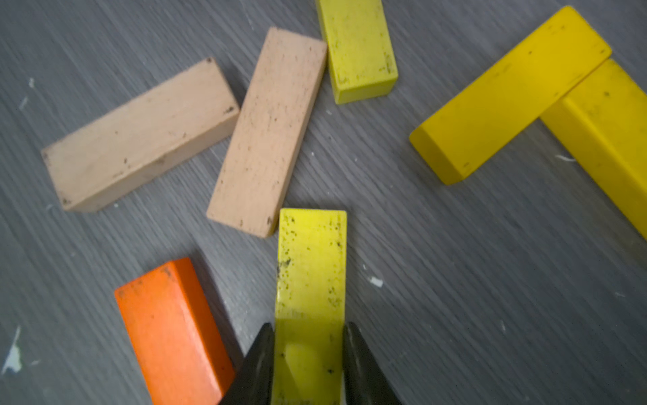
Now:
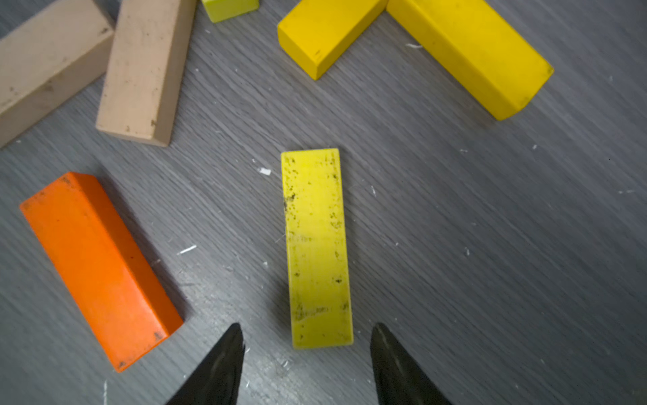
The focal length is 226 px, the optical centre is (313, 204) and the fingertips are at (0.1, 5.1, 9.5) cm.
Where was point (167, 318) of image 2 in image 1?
out of view
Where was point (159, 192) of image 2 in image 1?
[254, 286]
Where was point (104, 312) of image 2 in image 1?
out of view
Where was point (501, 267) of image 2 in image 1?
out of view
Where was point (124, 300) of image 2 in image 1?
out of view
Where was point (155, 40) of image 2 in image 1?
[283, 127]
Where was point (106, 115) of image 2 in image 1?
[220, 204]
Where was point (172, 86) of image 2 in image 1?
[289, 174]
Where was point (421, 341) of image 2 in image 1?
out of view
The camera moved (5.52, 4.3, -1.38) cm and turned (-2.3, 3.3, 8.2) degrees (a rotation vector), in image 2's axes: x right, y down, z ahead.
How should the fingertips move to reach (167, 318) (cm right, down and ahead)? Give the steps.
Same point in image 1: out of view, so can't triangulate
Estimated depth ~ 11.1 cm
Right of the camera ~ -7.2 cm
Down from the camera ~ 5.2 cm
Offset = (right, down, depth) - fingertips = (-7.2, 5.2, 11.1) - (0.1, 5.1, 9.5) = (-7.3, 0.1, 1.6) cm
Would the fingertips close on that exact spot? no
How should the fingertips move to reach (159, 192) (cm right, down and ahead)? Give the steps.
Same point in image 1: (254, 286)
Lens distortion: small
Corrected for the turn = (254, 286) rotated by (2.3, -3.3, -8.2) degrees = (253, 286)
Shift in x = 253 - 159 = 94 px
Pixels from centre = 253 - 313 = -60 px
Depth = (focal length * move right - pixels from centre * move ahead) / shift = (226 * 5.52 - (-60) * (-1.38)) / 94 = (1247.52 - 82.8) / 94 = 1164.72 / 94 = 12.4 cm
Right of the camera = (x - centre x) * depth / focal length = (159 - 313) * 12.4 / 226 = -8.4 cm
Down from the camera = (y - centre y) * depth / focal length = (192 - 204) * 12.4 / 226 = -0.7 cm
Offset = (right, down, depth) - fingertips = (-8.4, -0.7, 12.4) - (0.1, 5.1, 9.5) = (-8.5, -5.8, 2.9) cm
Would the fingertips close on that exact spot? no
